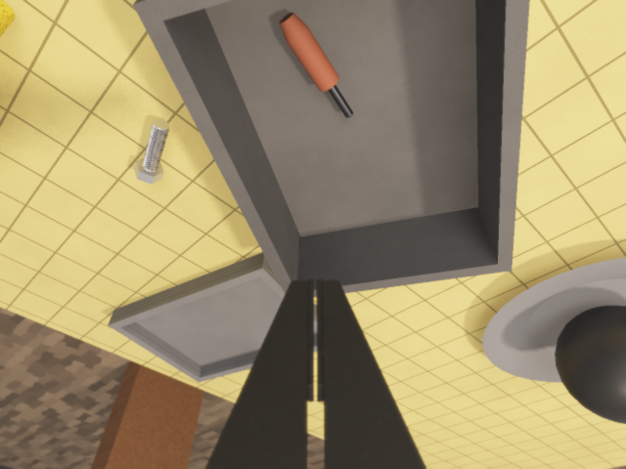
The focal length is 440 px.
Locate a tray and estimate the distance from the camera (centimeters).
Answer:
(376, 164), 22.2 centimeters

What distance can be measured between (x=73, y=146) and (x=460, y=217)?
8.11 inches

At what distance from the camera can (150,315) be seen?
308 millimetres

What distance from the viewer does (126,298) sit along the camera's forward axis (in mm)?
318

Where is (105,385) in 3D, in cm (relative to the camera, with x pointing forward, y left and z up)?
(244.5, 115.8, -84.2)

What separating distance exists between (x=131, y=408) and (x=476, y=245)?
2.112 m

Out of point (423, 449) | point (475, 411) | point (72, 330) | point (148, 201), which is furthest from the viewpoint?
point (423, 449)

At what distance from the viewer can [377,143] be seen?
0.213 metres

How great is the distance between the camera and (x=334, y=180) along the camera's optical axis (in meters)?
0.230

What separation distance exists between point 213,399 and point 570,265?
99.91 inches

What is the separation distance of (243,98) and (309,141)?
1.47 inches

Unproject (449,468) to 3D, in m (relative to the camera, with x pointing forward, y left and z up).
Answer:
(0.557, -0.173, -0.297)

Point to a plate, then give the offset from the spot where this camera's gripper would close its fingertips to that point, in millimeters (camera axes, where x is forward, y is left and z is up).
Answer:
[546, 315], offset (197, -163, -43)

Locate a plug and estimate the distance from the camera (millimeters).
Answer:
(313, 59), 175 millimeters

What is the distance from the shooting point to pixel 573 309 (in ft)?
0.988

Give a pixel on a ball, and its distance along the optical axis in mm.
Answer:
(596, 361), 258 mm

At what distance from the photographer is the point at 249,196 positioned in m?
0.187

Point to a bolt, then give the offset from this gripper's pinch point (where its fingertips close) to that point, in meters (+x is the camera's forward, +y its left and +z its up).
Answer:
(153, 154), offset (0.105, 0.079, 0.053)

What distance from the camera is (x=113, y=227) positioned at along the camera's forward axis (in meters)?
0.266

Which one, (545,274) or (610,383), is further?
(545,274)

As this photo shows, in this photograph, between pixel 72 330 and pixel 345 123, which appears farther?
pixel 72 330

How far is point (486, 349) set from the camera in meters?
0.323
